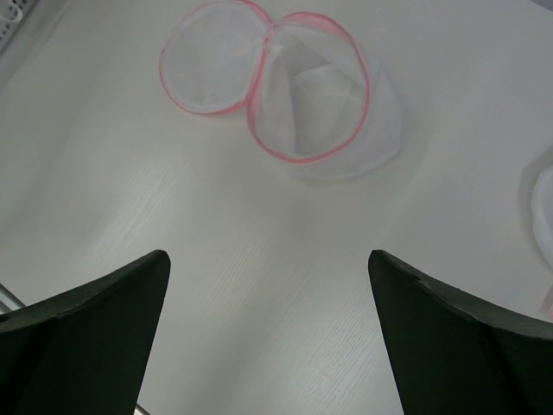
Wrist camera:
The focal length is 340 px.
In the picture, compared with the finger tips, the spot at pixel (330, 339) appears lower.
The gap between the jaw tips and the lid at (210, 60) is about 38.8cm.
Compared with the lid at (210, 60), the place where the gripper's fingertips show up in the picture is lower.
